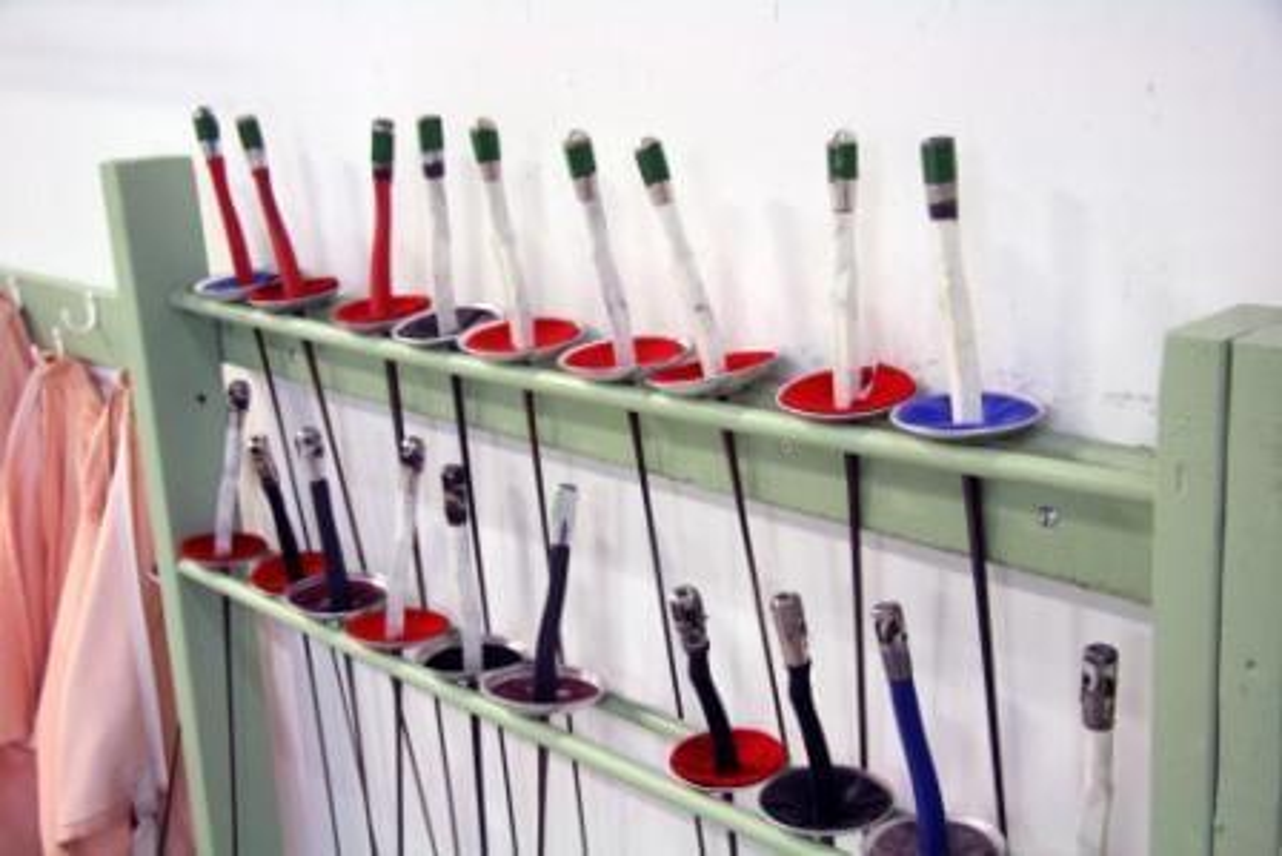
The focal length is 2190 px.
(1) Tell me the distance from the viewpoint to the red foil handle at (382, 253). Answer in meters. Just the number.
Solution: 2.049
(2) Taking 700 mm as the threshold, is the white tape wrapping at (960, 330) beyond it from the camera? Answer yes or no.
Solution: Yes.
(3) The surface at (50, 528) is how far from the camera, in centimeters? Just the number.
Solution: 276.4
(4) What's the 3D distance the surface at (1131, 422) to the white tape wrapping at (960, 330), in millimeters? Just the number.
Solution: 143
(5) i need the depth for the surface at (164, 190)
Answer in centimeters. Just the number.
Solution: 233.8
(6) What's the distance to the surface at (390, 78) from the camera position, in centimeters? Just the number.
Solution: 212.0
